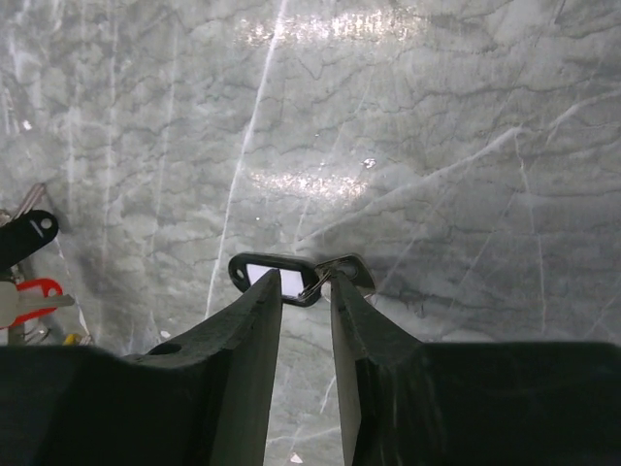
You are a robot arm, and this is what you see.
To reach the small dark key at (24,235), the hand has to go left.
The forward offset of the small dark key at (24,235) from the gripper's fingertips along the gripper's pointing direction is 2.0 inches.
